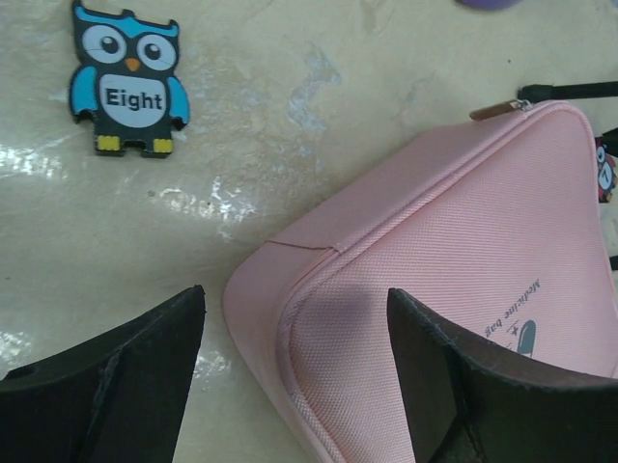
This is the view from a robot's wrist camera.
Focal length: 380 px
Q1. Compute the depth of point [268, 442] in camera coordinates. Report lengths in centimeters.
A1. 24.7

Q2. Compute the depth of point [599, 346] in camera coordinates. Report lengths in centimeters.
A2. 26.7

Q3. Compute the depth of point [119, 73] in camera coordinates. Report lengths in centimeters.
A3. 17.9

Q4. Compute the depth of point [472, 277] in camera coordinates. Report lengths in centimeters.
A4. 19.2

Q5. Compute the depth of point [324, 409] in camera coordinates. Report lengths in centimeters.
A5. 15.6

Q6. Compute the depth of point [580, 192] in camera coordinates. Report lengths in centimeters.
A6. 24.2

